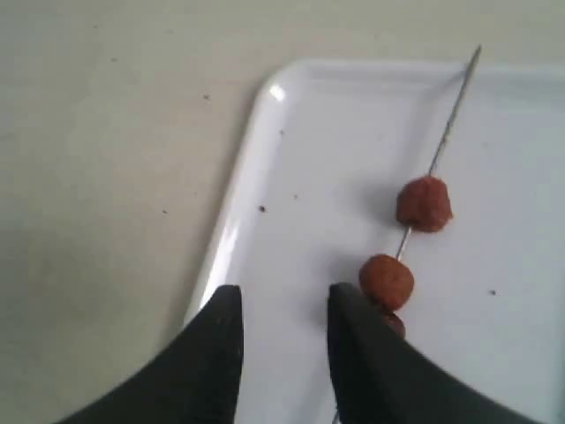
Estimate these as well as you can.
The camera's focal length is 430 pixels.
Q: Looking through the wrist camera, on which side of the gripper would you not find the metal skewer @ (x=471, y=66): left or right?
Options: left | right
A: left
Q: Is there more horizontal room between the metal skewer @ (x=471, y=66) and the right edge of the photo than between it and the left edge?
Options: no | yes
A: no
